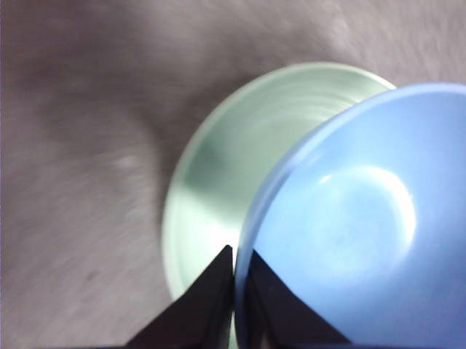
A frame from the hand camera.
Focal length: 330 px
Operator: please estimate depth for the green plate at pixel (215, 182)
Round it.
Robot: ~20 cm
